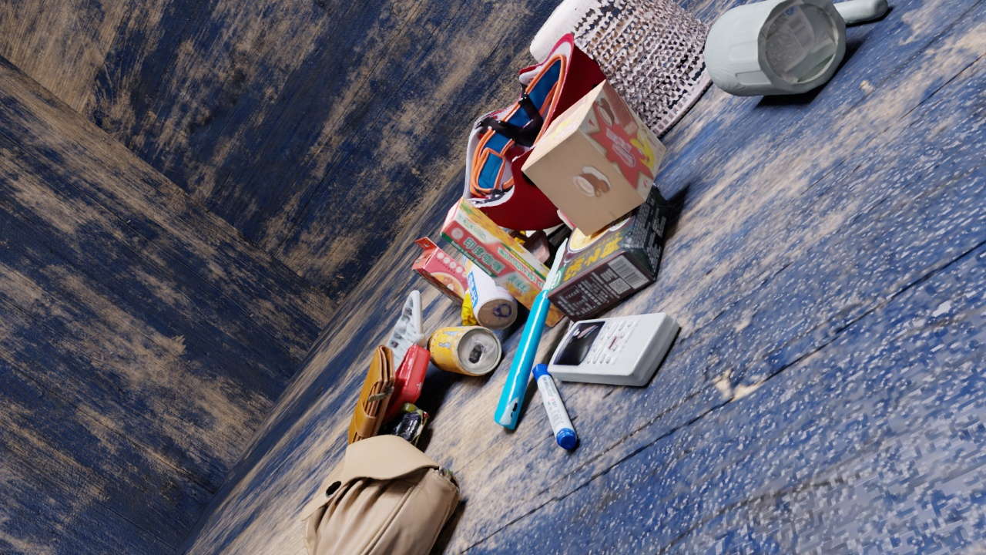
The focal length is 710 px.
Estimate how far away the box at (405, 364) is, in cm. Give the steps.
Endpoints: (417, 290), (385, 422)
True size ≈ 18.6 cm
Size in pixels = √((417 − 385)² + (422 − 290)²) = 136 px
Distance = focal length × true size / size in pixels = 710 × 18.6 / 136 = 97.1 cm
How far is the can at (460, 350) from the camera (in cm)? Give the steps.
Endpoints: (428, 349), (501, 349)
True size ≈ 9.1 cm
Size in pixels = 501 − 428 = 73 px
Distance = focal length × true size / size in pixels = 710 × 9.1 / 73 = 88.5 cm
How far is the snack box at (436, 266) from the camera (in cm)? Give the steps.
Endpoints: (414, 241), (466, 283)
True size ≈ 10.8 cm
Size in pixels = √((466 − 414)² + (283 − 241)²) = 67 px
Distance = focal length × true size / size in pixels = 710 × 10.8 / 67 = 114.4 cm
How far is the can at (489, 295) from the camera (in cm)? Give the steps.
Endpoints: (465, 270), (517, 314)
True size ≈ 8.5 cm
Size in pixels = √((517 − 465)² + (314 − 270)²) = 68 px
Distance = focal length × true size / size in pixels = 710 × 8.5 / 68 = 88.8 cm
